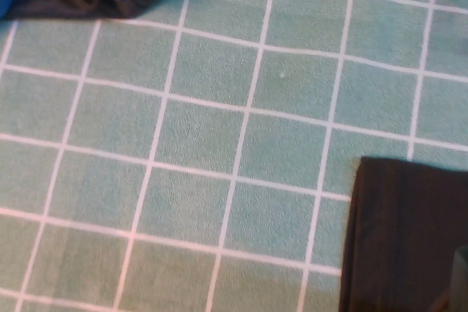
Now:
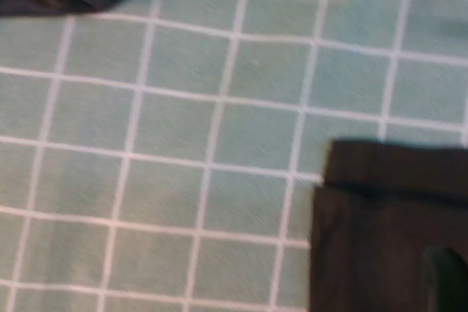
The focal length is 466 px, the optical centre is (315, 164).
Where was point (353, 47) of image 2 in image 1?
[383, 65]
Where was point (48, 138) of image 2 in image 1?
[69, 141]
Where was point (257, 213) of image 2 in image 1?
[280, 228]
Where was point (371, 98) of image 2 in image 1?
[399, 117]
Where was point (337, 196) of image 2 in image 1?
[363, 214]
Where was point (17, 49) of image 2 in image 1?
[42, 51]
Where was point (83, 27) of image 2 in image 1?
[111, 32]
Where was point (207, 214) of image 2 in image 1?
[230, 231]
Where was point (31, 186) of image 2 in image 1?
[46, 192]
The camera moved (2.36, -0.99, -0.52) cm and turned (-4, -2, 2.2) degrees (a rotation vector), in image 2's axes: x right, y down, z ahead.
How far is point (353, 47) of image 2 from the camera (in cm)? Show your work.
In image 1: (383, 65)
Lens distortion: small
Corrected for the turn = (383, 65) rotated by (4, 2, -2.2) degrees = (396, 27)
Parallax in x = 396 - 353 = 43 px
Pixels from centre = 396 - 315 = 81 px
Depth = (focal length × move right - pixels from centre × move ahead) / parallax = (466 × 2.36 - 81 × (-0.52)) / 43 = (1099.76 - (-42.12)) / 43 = 1141.88 / 43 = 26.6 cm
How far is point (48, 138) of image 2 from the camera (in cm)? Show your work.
In image 1: (69, 141)
Lens distortion: small
Corrected for the turn = (69, 141) rotated by (4, 2, -2.2) degrees = (87, 118)
Parallax in x = 87 - 48 = 39 px
Pixels from centre = 87 - 315 = -228 px
Depth = (focal length × move right - pixels from centre × move ahead) / parallax = (466 × 2.36 - (-228) × (-0.52)) / 39 = (1099.76 - 118.56) / 39 = 981.2 / 39 = 25.2 cm
